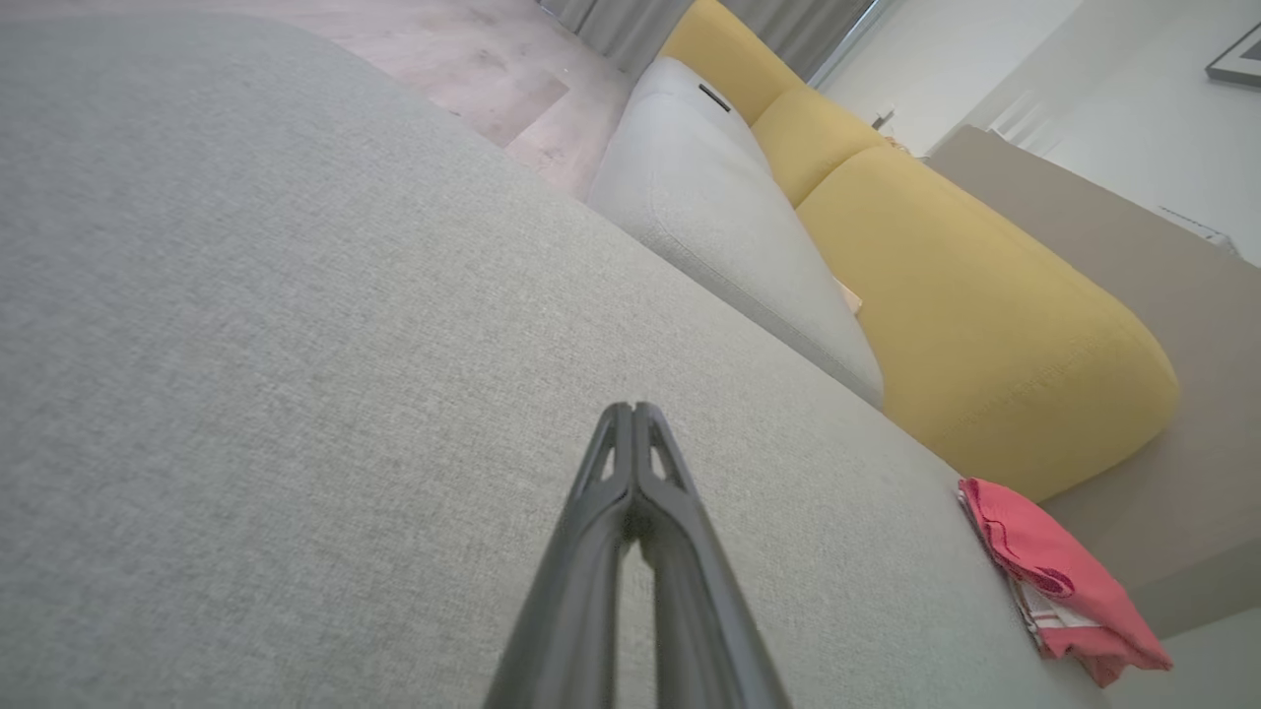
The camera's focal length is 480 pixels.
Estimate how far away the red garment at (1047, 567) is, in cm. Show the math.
Real size ≈ 22.4 cm
Endpoints: (990, 482), (1119, 674)
Apparent size = √((1119 − 990)² + (674 − 482)²) = 231 px
Depth = focal length × real size / apparent size = 480 × 22.4 / 231 = 46.5 cm
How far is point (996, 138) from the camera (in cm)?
147.7
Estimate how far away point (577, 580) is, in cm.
6.3
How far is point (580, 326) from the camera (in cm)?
28.7
